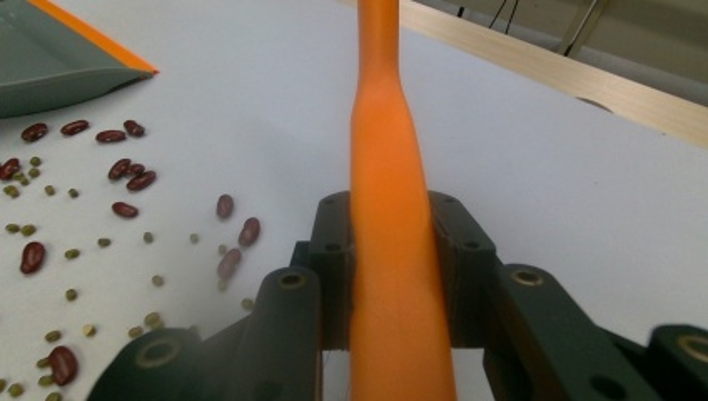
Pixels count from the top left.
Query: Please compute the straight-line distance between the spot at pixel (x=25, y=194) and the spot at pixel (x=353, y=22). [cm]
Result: 27.5 cm.
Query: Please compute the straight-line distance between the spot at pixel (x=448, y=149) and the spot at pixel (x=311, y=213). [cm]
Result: 10.1 cm.
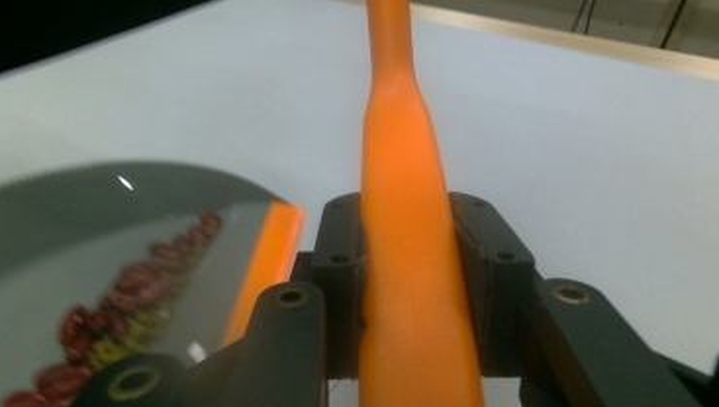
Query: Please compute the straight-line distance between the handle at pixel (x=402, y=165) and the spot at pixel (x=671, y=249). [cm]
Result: 15.5 cm.
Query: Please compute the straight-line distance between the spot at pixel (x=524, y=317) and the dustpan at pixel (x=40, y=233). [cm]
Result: 22.1 cm.
